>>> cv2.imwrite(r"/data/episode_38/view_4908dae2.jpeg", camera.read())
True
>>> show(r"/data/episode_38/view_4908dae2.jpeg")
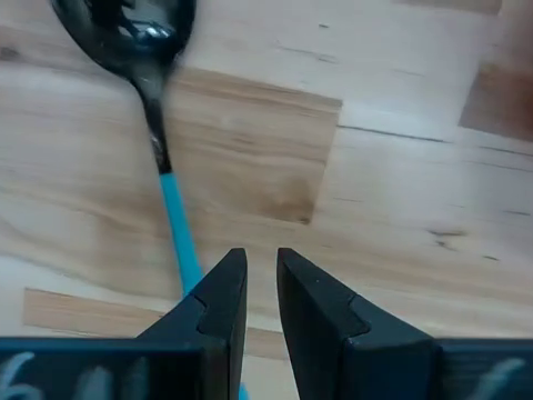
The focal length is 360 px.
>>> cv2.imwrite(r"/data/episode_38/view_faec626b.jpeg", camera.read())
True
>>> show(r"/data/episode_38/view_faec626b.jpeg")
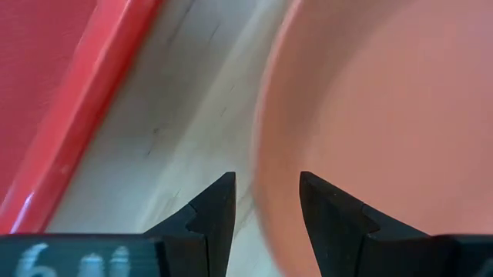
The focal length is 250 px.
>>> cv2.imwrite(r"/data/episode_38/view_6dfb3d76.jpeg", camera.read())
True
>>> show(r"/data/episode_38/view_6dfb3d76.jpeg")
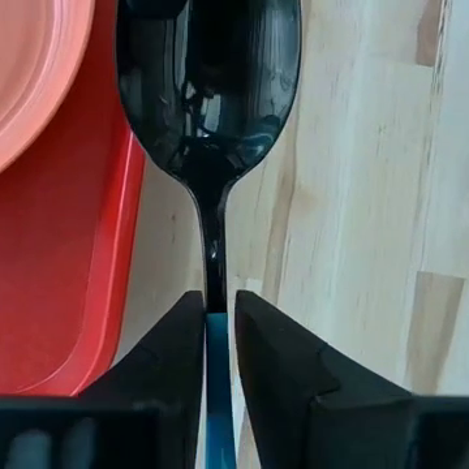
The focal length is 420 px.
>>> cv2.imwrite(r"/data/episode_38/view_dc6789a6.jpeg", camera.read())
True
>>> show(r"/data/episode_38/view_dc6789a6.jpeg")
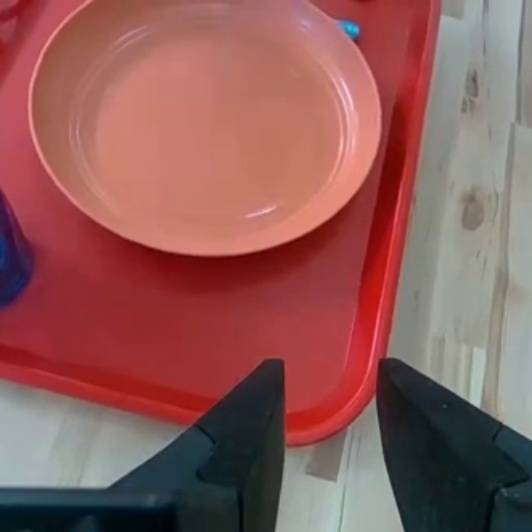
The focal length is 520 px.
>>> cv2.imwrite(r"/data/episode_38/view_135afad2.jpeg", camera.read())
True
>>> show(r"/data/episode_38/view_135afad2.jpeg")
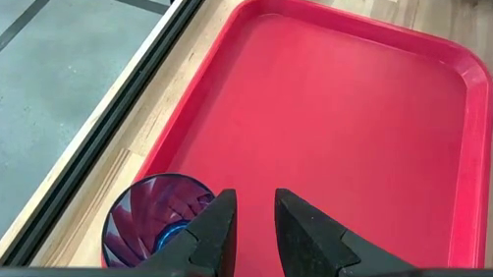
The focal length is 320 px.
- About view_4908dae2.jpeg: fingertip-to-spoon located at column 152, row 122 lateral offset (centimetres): left: 3.6
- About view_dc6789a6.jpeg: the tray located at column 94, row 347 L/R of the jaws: left
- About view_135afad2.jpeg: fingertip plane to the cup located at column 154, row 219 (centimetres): 12.7
